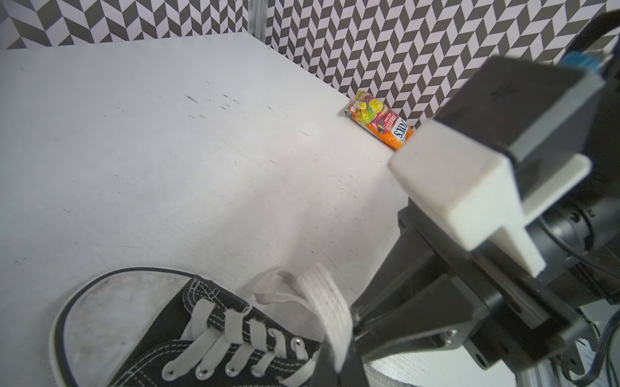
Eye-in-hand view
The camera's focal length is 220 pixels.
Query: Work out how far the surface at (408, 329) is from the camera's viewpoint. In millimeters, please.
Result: 107 millimeters
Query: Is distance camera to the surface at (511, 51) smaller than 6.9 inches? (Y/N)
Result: N
